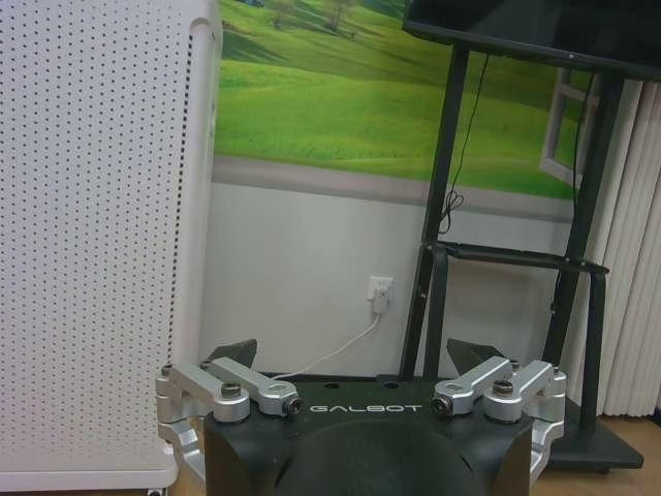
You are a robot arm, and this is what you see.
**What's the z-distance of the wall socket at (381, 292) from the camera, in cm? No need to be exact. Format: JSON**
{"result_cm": 139}

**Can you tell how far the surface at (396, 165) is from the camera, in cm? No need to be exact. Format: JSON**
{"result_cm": 134}

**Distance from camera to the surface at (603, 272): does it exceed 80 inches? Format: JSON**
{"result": false}

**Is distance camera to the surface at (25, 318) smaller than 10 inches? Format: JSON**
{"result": false}

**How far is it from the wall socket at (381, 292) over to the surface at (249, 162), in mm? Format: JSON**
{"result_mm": 611}

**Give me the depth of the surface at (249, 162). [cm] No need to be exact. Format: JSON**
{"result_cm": 127}

